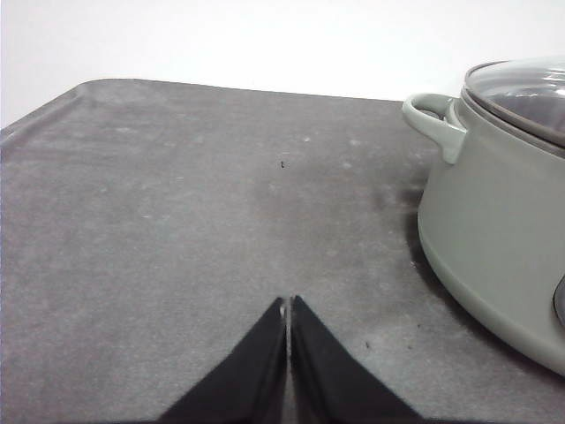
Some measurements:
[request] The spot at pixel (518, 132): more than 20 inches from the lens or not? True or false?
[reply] false
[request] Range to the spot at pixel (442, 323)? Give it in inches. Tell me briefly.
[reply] Looks like 11.0 inches.
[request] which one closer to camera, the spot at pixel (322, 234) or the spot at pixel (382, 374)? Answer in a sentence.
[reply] I'd say the spot at pixel (382, 374).
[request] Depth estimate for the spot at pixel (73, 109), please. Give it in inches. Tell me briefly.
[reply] 22.8 inches from the camera.
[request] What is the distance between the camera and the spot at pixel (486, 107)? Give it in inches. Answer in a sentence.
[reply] That's 9.5 inches.
